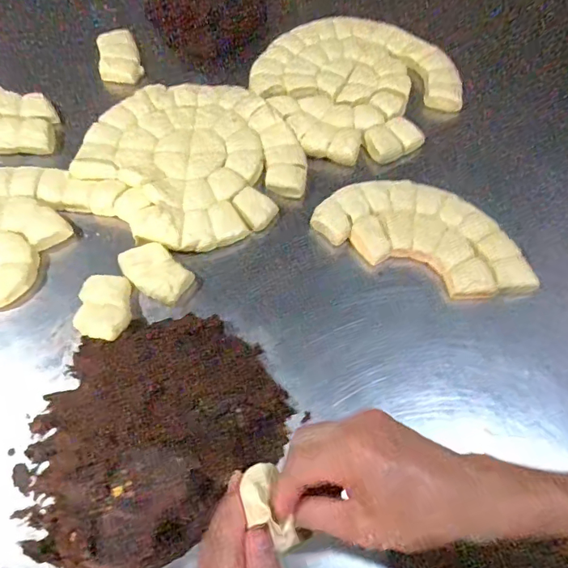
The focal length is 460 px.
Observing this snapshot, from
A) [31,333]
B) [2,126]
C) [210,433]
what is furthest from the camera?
[2,126]

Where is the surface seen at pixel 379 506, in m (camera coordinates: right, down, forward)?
(0.053, 0.123, 0.253)

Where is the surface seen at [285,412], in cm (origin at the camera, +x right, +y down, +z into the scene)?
(0.1, 14.9, 53.3)

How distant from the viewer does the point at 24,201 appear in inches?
25.50

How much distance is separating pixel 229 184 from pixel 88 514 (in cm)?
45.6

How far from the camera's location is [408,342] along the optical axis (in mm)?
598

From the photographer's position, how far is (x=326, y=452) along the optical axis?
266 millimetres

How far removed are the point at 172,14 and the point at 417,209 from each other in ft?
2.42

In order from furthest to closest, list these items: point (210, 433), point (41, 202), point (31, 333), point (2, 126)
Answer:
point (2, 126), point (41, 202), point (31, 333), point (210, 433)

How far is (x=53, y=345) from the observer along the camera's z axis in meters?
0.57

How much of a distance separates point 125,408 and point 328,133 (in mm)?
511

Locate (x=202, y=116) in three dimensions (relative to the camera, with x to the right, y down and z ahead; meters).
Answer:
(-0.132, -0.272, 0.745)

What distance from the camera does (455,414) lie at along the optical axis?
21.70 inches

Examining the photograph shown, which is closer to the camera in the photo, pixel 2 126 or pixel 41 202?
pixel 41 202

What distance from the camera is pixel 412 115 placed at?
80.3cm

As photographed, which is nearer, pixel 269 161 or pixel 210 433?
pixel 210 433

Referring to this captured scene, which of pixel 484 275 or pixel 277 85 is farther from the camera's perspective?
pixel 277 85

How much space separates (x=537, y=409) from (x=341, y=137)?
0.48 meters

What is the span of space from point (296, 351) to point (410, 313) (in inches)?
6.44

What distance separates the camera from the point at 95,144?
0.71m

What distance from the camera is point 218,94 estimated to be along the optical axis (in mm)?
771

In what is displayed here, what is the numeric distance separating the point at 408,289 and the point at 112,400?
0.40 metres

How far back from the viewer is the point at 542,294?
600mm
